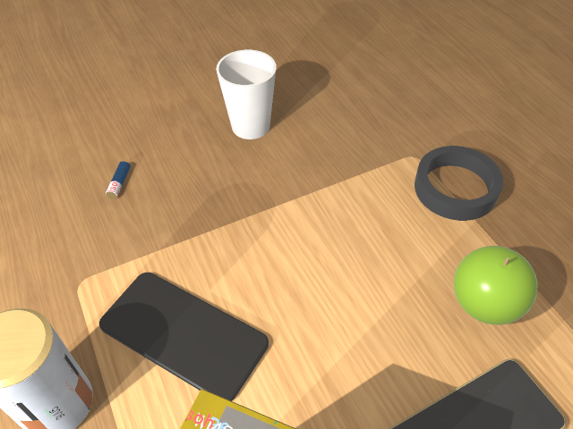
Question: Is the surface at (x=410, y=417) or the cup seen at (x=248, y=98) the nearer one? Reply in plain English.
Answer: The surface at (x=410, y=417) is closer to the camera.

Question: The cup seen at (x=248, y=98) and the surface at (x=269, y=122): distance? Roughly is fine. Reply in plain English.
Answer: roughly 73 mm

Question: distance from camera to the battery seen at (x=118, y=180)? Roughly is fine. Reply in plain English.
Answer: The battery seen at (x=118, y=180) sits about 685 mm away.

Question: Could you check if the surface at (x=269, y=122) is closer to the camera than 320 mm? Answer yes or no.
Answer: no

Question: What is the range offset of the surface at (x=468, y=154) behind the phone seen at (x=185, y=335)? Roughly is fine. Reply in plain English.
Answer: The surface at (x=468, y=154) sits 130 mm further back.

Question: Estimate, in the real 3D scene, the distance from the surface at (x=468, y=154) to the battery seen at (x=118, y=180). Roughly is fine. Reply in plain English.
Answer: Looks like 420 mm.

